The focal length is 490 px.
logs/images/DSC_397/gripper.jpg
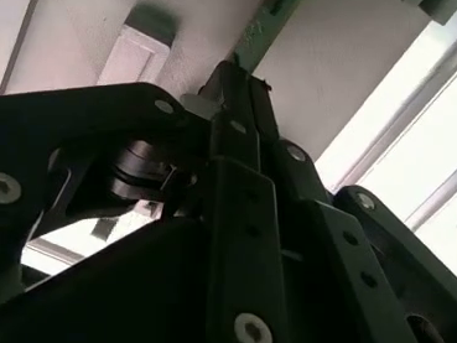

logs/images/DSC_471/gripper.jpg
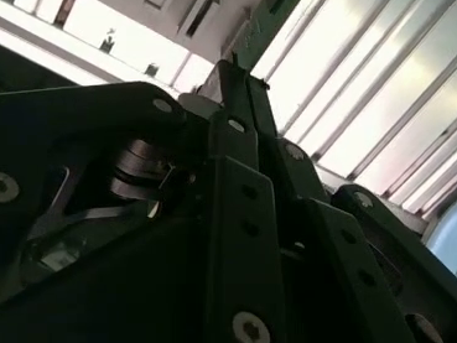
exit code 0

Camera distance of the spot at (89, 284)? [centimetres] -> About 7.0cm from the camera.
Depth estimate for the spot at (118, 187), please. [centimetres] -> Somewhere near 11.1cm.
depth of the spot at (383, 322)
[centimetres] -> That's 8.0cm.
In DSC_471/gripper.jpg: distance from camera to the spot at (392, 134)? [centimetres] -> Depth: 41.8cm.
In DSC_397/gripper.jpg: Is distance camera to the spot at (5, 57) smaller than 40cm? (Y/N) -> Y
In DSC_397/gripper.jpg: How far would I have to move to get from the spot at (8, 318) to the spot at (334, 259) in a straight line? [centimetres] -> roughly 5.5cm
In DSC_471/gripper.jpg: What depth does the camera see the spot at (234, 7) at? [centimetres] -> 34.5cm from the camera.
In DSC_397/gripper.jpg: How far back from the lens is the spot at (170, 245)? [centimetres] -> Somewhere near 8.5cm.
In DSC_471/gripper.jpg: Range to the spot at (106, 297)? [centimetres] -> The spot at (106, 297) sits about 7.0cm away.
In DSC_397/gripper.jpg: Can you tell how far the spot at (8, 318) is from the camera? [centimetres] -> Depth: 6.1cm.
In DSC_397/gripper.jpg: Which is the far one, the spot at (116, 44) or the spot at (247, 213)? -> The farther one is the spot at (116, 44).
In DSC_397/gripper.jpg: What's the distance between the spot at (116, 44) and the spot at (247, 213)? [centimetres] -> Around 9.3cm.
